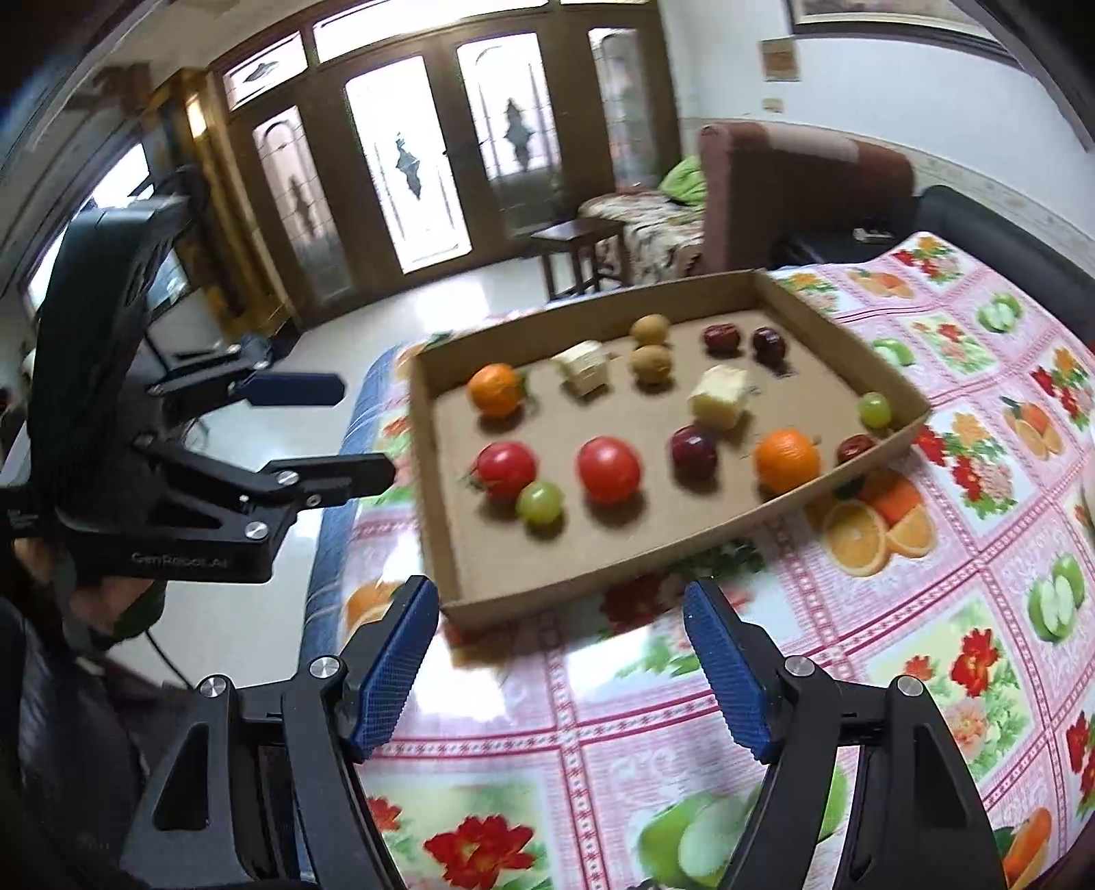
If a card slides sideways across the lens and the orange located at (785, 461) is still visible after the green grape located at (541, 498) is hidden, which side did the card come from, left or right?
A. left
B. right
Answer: A
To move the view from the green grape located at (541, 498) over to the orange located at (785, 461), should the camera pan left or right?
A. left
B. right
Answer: B
